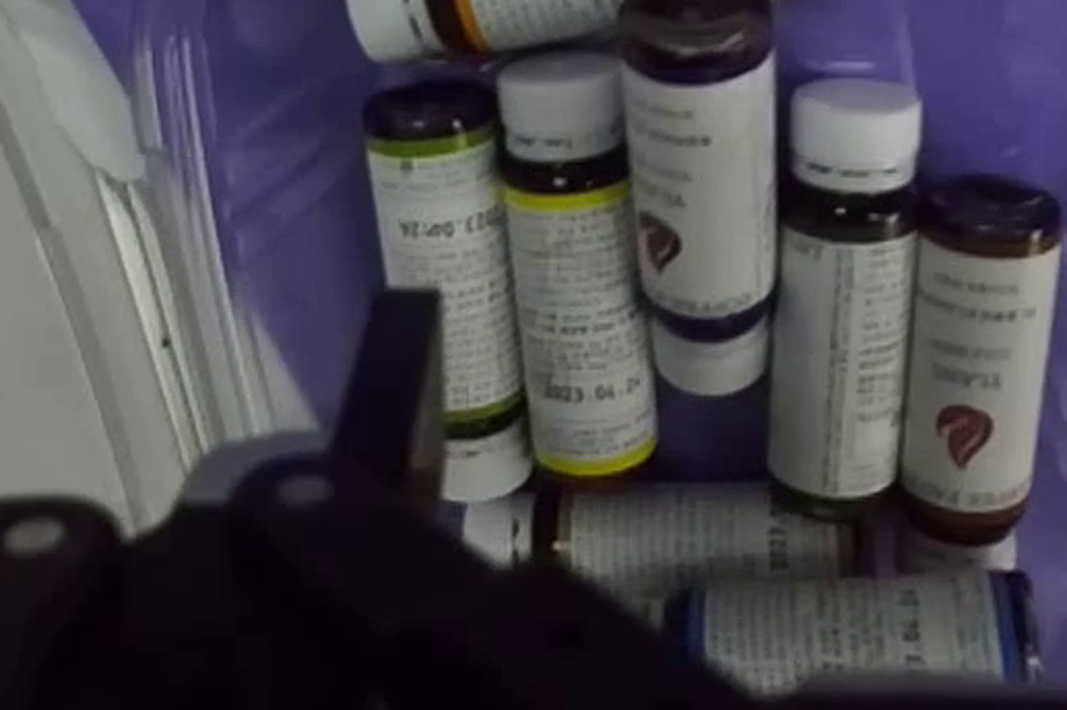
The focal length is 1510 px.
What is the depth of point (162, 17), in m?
0.285
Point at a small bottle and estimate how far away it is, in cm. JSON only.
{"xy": [432, 114], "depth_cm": 26.5}
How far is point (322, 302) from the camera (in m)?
0.301
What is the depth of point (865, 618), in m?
0.264
